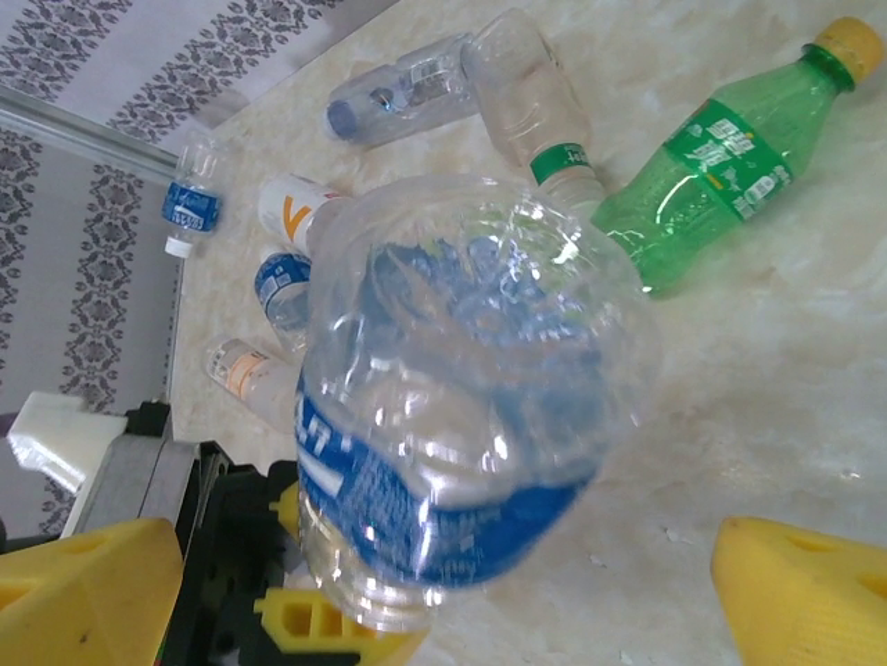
What move do the gripper fingers need, in their own frame, to reach the green plastic bottle (mm)? No need to be exact. Positive means right and up and forward.
Answer: [145, 43, 205]
